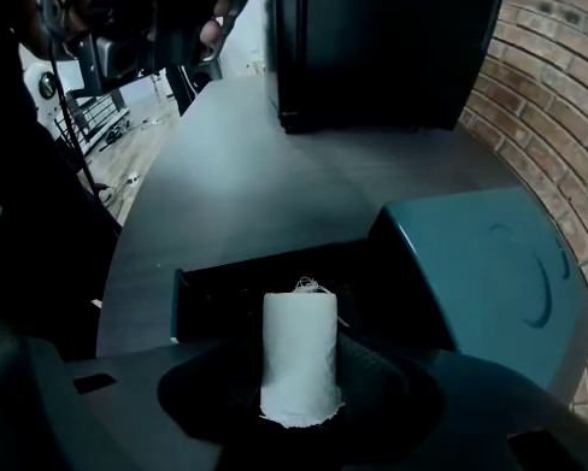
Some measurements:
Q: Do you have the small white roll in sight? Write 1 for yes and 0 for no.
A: 1
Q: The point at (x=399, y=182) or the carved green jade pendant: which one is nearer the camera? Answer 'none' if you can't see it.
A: none
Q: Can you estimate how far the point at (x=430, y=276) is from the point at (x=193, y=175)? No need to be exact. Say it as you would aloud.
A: Twenty-eight centimetres
